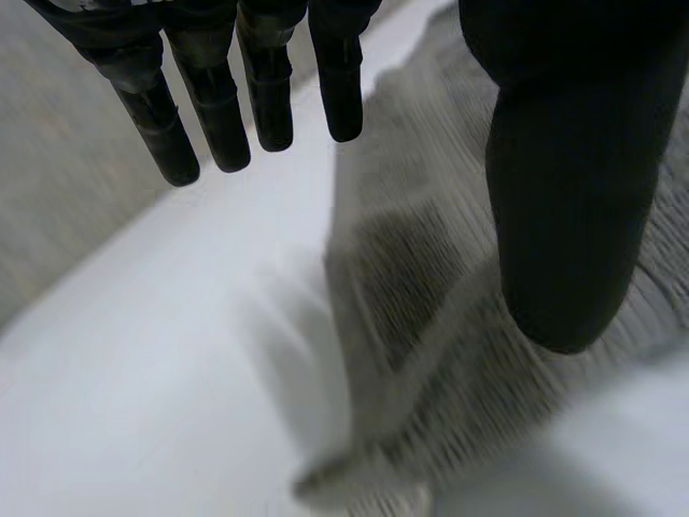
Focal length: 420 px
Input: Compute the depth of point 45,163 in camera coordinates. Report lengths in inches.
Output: 20.7
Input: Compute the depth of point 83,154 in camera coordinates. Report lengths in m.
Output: 0.542
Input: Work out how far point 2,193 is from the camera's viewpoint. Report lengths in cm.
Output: 51.5
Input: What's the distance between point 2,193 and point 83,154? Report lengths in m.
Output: 0.103
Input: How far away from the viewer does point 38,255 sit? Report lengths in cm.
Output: 55.4
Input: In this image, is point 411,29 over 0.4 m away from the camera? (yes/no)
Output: yes
